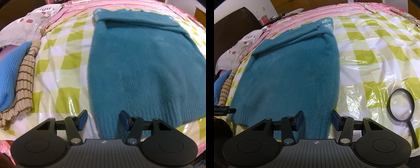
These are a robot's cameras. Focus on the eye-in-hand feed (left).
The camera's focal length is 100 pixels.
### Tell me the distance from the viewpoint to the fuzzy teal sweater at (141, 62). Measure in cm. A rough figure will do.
That's 20 cm.

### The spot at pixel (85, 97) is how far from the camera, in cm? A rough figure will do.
Estimated at 18 cm.

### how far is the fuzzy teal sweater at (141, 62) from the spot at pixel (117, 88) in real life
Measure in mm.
Around 86 mm, point to point.

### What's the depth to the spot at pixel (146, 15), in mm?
284 mm.

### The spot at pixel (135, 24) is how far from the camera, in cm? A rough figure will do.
Somewhere near 26 cm.

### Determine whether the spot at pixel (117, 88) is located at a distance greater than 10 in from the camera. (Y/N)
N

